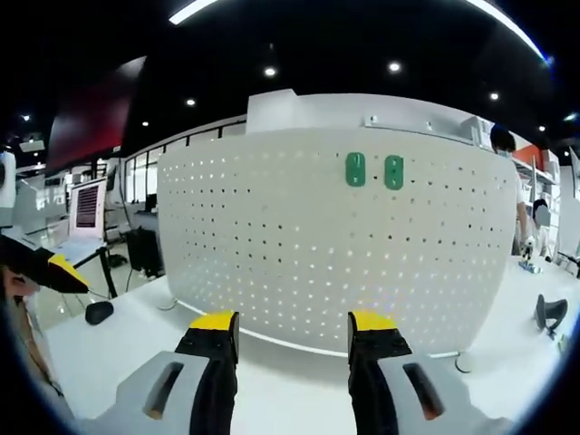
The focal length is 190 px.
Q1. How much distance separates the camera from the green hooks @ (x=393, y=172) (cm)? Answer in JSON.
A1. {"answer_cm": 21.4}

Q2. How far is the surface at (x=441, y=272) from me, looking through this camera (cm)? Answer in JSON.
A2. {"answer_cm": 20.9}

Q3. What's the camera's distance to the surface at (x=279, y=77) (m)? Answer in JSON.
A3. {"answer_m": 2.263}

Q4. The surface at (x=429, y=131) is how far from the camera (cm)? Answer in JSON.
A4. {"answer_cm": 159.8}

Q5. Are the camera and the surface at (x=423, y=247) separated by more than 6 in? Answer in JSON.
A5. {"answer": true}

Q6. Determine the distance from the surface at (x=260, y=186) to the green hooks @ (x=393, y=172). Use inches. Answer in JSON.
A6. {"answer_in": 7.3}

